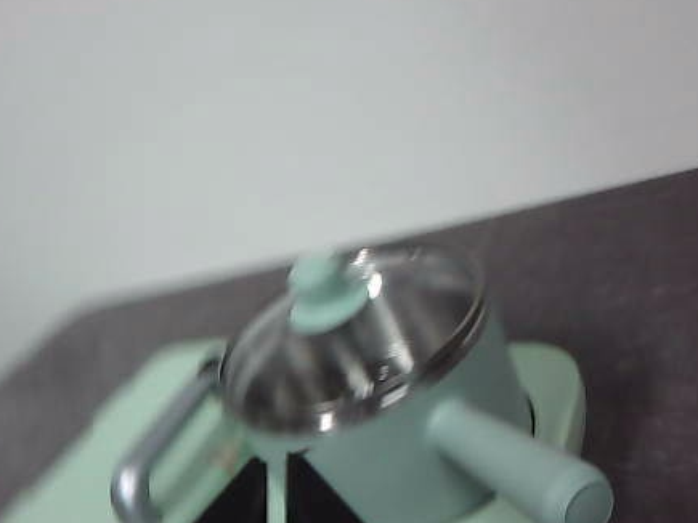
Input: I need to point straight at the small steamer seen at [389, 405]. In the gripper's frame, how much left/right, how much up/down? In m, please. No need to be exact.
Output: 0.05m right and 0.09m down
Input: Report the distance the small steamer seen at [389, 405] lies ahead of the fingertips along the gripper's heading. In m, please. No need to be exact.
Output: 0.19m
